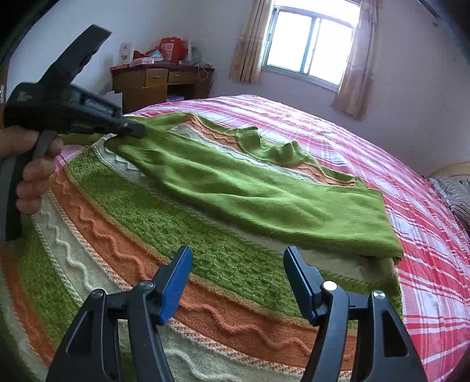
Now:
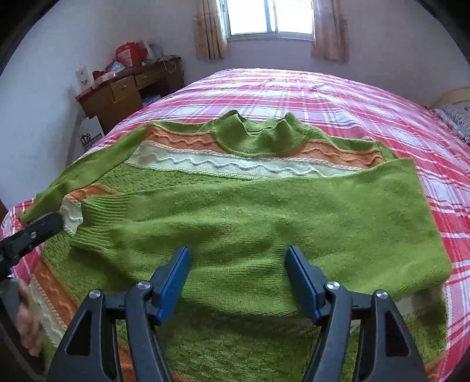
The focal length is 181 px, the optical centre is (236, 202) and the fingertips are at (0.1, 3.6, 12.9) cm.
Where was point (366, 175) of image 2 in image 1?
[339, 189]
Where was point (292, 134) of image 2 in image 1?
[293, 154]
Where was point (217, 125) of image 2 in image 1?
[240, 133]
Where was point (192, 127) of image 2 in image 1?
[221, 128]
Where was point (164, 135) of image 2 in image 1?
[199, 125]
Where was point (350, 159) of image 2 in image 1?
[331, 182]
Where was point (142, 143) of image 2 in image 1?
[180, 124]
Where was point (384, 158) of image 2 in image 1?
[357, 186]
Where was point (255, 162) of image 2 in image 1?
[262, 163]
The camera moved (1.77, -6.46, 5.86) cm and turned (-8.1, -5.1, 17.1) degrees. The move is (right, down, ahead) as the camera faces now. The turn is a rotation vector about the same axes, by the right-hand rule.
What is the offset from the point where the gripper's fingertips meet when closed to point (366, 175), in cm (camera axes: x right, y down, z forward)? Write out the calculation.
In image 1: (339, 189)
Lens distortion: too large to triangulate
Estimated depth ≈ 15.2 cm
Right of the camera ≈ 13.6 cm
Down from the camera ≈ -2.8 cm
From the fingertips = (right, down, depth) - fingertips = (13.6, -2.8, 15.2) - (0.1, 3.6, 12.9) = (13.5, -6.4, 2.3) cm
Between the fingers? no
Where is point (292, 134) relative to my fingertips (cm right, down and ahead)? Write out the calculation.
In image 1: (293, 154)
Lens distortion: small
Without the rotation = (293, 154) rotated by (8.1, 5.1, -17.1) degrees = (293, 105)
Shift in y = 105 - 134 = -29 px
Pixels from centre = 105 - 202 = -97 px
Depth = (focal length × move down - pixels from centre × move ahead) / shift = (181 × (-6.46) - (-97) × 5.86) / (-29) = (-1169.26 - (-568.42)) / (-29) = -600.84 / (-29) = 20.7 cm
Right of the camera ≈ 7.0 cm
Down from the camera ≈ -8.5 cm
From the fingertips = (right, down, depth) - fingertips = (7.0, -8.5, 20.7) - (0.1, 3.6, 12.9) = (6.9, -12.1, 7.8) cm
Between the fingers? no
